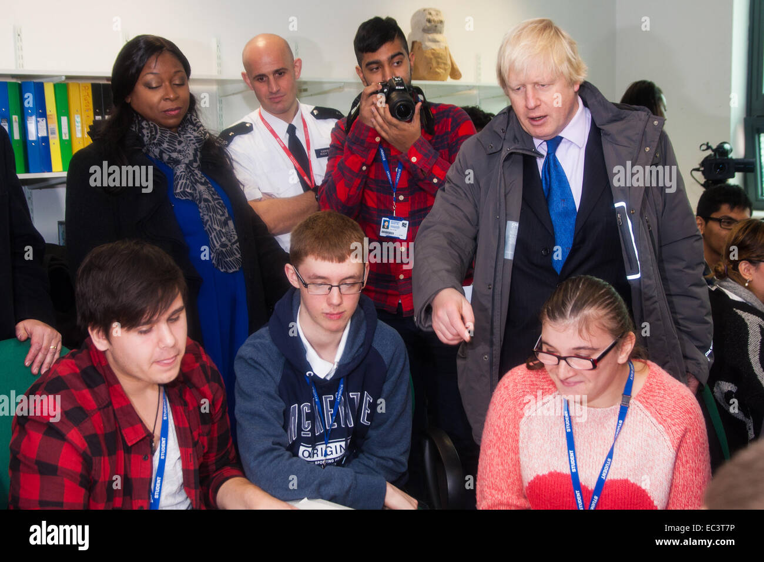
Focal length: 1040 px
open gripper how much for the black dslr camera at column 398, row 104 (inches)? 4.6 in
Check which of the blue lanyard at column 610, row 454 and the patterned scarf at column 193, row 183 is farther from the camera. The patterned scarf
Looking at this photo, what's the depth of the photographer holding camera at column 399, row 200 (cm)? 287.0 cm
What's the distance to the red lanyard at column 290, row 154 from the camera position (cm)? 317.1 cm
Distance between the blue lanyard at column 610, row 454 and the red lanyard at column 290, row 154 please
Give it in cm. 143.5 cm
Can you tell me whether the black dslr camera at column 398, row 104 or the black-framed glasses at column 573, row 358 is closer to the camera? The black-framed glasses
